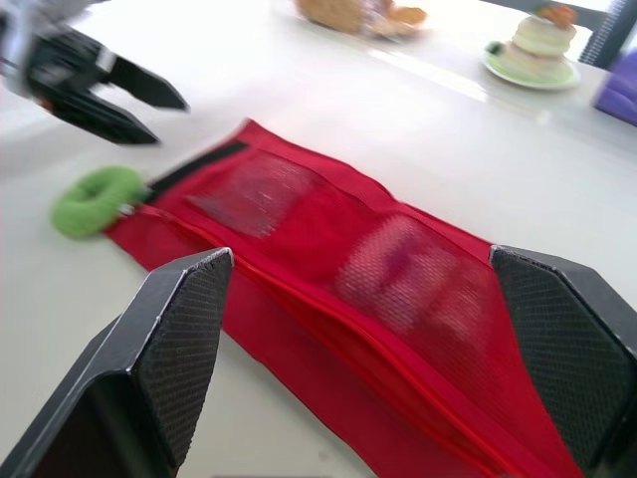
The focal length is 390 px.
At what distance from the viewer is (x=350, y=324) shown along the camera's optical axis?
0.234 meters

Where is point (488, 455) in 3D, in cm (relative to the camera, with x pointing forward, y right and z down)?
(18.8, 8.2, 10.7)

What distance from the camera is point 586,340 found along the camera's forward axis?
65 millimetres

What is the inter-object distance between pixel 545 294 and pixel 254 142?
0.333 metres

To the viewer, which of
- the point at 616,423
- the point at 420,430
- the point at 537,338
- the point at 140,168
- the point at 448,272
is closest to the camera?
the point at 616,423

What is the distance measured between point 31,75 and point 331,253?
0.257m

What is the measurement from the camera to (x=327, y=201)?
1.042 ft

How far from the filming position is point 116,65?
1.141ft

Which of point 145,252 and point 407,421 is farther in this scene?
point 145,252

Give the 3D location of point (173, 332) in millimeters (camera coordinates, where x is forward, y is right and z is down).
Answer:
(67, -26, 16)

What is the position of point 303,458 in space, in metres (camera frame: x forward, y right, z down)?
(0.197, -0.009, 0.113)

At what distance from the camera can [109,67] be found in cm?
34.2

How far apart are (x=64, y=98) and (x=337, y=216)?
226 mm

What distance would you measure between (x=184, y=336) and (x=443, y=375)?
0.188 meters

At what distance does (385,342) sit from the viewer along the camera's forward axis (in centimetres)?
22.7

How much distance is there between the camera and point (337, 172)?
0.337 m

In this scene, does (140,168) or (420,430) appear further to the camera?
(140,168)

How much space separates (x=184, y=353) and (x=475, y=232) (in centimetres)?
28.2

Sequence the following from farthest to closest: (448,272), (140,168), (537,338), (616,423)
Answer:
(140,168) > (448,272) > (537,338) > (616,423)

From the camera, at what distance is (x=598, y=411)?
63 mm

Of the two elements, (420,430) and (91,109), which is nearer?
(420,430)

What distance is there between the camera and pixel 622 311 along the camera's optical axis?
6.4cm

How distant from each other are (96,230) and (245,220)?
0.116 meters
